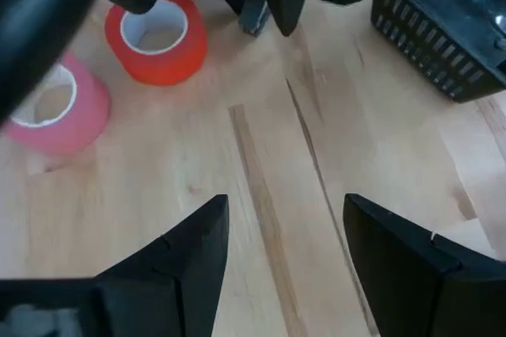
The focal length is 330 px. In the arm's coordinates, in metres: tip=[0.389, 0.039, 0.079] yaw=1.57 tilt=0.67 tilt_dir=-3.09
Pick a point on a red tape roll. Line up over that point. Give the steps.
Red tape roll: at (164, 65)
Spot straight below the gripper: (286, 234)
Error right in the image ~ -0.074 m
Error up in the image ~ 0.099 m
Image right, in the arm's axes = (cos(yaw), sin(yaw)) = (cos(1.57), sin(1.57)) = (0.001, 1.000)
Image up, in the arm's axes = (-sin(yaw), cos(yaw)) = (-1.000, 0.001)
Move = error right * image right + error up * image up = -0.074 * (0.001, 1.000) + 0.099 * (-1.000, 0.001) = (-0.099, -0.074) m
Target = tip + move = (0.389, 0.039) + (-0.099, -0.074) = (0.290, -0.035) m
Length of the move = sqrt((-0.099)**2 + (-0.074)**2) = 0.124 m
Lined up before moving (within 0.02 m)? 0.124 >= 0.02, so no
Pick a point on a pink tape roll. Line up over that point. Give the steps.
Pink tape roll: at (59, 135)
Spot straight below the gripper: (286, 234)
Error right in the image ~ -0.132 m
Error up in the image ~ 0.054 m
Image right, in the arm's axes = (cos(yaw), sin(yaw)) = (cos(1.57), sin(1.57)) = (0.001, 1.000)
Image up, in the arm's axes = (-sin(yaw), cos(yaw)) = (-1.000, 0.001)
Move = error right * image right + error up * image up = -0.132 * (0.001, 1.000) + 0.054 * (-1.000, 0.001) = (-0.054, -0.132) m
Target = tip + move = (0.389, 0.039) + (-0.054, -0.132) = (0.335, -0.093) m
Length of the move = sqrt((-0.054)**2 + (-0.132)**2) = 0.143 m
Lined up before moving (within 0.02 m)? 0.143 >= 0.02, so no
